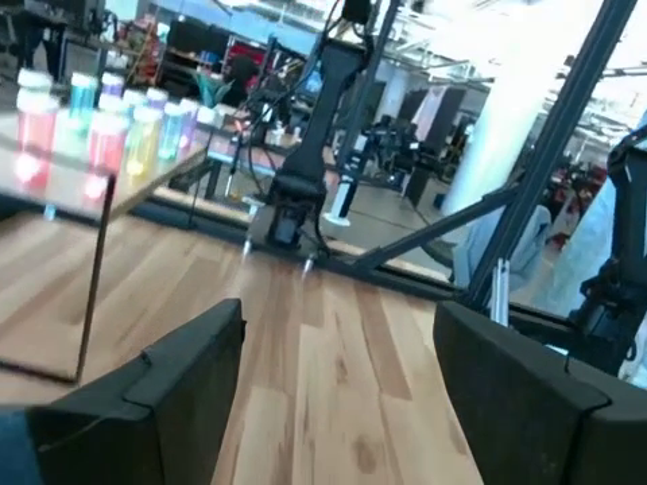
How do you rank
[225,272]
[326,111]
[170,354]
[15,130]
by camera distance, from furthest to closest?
[326,111] > [225,272] > [15,130] > [170,354]

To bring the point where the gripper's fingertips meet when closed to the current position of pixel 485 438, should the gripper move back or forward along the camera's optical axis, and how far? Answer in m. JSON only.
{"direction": "back", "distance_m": 0.025}

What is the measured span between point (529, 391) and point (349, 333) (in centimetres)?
51.5

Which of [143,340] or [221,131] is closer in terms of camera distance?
[143,340]

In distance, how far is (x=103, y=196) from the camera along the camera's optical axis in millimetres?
325

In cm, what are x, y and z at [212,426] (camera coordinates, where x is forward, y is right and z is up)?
(8.0, -2.1, -3.4)

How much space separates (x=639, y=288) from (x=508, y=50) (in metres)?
4.199

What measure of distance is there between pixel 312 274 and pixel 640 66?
15.848 ft

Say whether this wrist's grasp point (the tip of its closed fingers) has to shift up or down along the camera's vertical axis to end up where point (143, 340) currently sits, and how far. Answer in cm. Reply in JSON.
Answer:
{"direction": "down", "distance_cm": 7.7}

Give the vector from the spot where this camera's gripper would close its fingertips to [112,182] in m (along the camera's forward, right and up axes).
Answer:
(0.191, -0.155, 0.062)

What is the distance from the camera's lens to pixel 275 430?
0.375 meters

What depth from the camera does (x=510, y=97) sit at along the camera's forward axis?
174.37 inches

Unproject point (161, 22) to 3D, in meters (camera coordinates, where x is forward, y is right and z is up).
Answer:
(3.810, -1.445, 1.955)

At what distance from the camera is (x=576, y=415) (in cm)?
6.2

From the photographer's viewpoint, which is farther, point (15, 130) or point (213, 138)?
point (213, 138)

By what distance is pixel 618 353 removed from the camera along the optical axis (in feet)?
2.712

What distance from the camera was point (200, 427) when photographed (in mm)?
73

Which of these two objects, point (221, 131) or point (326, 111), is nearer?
point (326, 111)

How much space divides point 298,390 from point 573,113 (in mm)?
585

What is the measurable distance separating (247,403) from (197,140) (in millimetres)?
442

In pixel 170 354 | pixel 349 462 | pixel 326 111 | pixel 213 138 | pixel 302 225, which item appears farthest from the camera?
pixel 213 138

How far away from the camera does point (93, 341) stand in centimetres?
39.9

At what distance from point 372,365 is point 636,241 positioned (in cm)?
58.4

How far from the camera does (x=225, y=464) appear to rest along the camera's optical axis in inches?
12.82

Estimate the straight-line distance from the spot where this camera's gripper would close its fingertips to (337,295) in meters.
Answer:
0.571

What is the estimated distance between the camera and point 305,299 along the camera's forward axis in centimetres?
62.5

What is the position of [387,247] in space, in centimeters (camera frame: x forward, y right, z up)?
(75.6, 10.8, -0.8)
